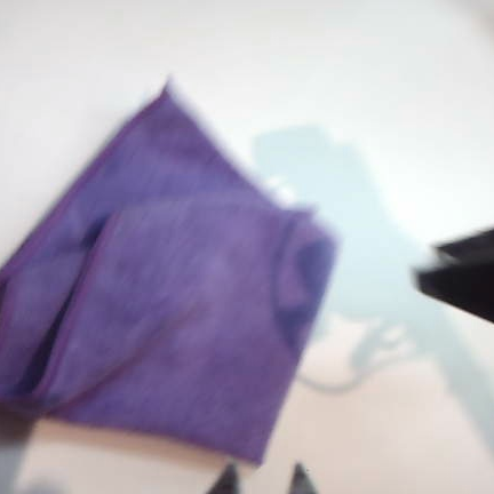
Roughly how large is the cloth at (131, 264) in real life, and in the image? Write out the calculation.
True size ≈ 15.8 cm
Edge pixels: (36, 229), (309, 331)
Apparent size = √((309 − 36)² + (331 − 229)²) = 291 px
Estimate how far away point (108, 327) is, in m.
0.222
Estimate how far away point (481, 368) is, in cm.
47.2
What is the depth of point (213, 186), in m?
0.320
